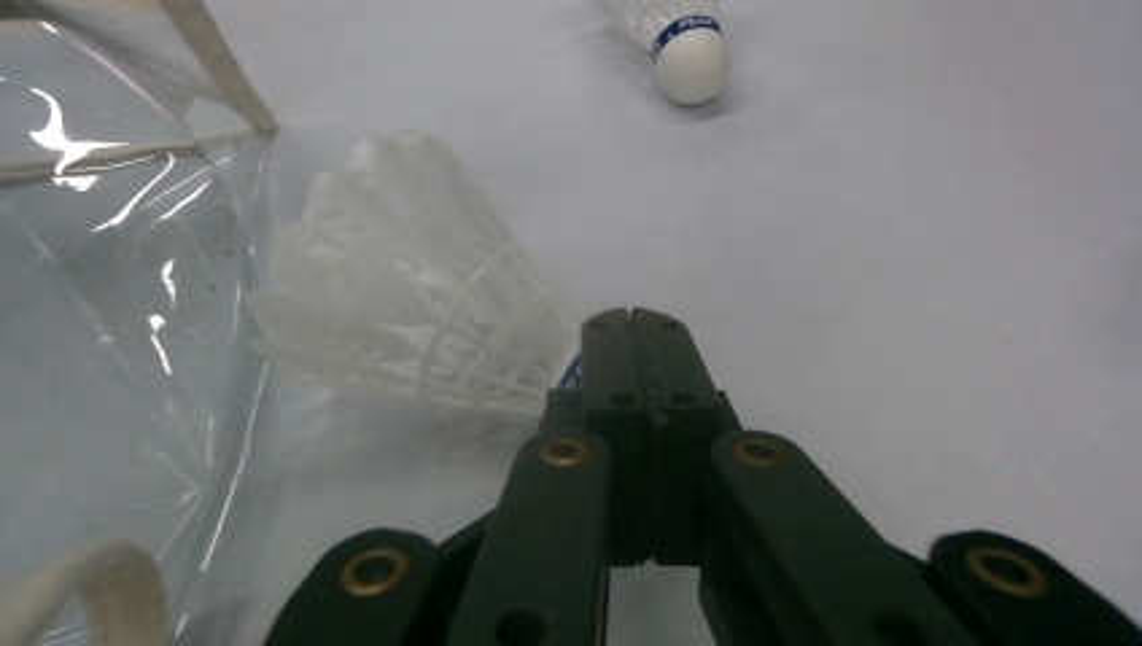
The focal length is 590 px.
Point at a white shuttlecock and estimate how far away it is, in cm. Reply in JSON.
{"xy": [410, 308], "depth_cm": 9.6}
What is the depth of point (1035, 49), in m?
0.219
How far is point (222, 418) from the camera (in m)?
0.145
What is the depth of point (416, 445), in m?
0.136
